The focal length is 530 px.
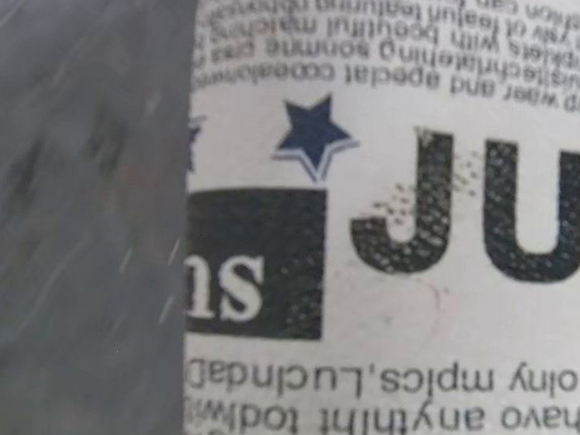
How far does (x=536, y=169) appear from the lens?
63mm

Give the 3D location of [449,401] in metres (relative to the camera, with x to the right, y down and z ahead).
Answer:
(0.018, 0.020, 0.057)

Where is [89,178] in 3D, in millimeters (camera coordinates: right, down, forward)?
(-40, -7, 130)

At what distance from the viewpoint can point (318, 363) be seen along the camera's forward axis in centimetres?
6.0

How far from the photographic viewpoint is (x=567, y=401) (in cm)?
5.6

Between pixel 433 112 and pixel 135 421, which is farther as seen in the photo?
pixel 135 421

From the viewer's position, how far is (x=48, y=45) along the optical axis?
0.136 m

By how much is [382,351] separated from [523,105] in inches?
1.34

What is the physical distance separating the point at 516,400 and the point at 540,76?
39 millimetres

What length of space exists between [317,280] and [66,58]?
0.094 m

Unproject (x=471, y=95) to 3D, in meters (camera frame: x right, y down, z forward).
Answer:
(0.023, -0.014, 0.065)

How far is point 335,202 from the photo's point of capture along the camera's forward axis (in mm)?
64

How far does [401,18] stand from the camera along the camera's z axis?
0.068 m

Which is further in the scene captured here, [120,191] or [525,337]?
[120,191]

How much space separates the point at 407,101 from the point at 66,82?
0.300 feet

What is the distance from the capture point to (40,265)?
0.132m

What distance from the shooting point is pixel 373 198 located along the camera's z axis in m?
0.063

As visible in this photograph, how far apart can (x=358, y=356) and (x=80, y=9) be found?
0.105 metres

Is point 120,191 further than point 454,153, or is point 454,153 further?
point 120,191

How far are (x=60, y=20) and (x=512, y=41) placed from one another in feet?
0.338

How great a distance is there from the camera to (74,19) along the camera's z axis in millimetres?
135
